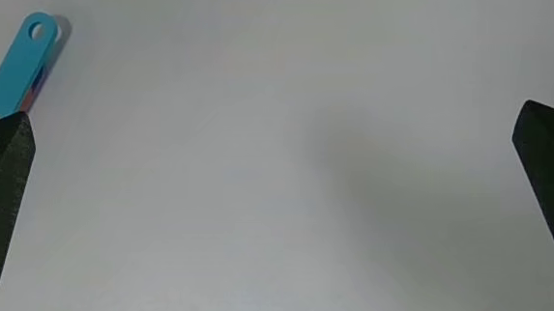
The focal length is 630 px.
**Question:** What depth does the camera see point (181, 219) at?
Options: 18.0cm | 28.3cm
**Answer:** 28.3cm

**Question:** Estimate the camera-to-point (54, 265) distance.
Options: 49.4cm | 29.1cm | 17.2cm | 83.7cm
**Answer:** 29.1cm

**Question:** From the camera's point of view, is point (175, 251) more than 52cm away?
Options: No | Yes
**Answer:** No

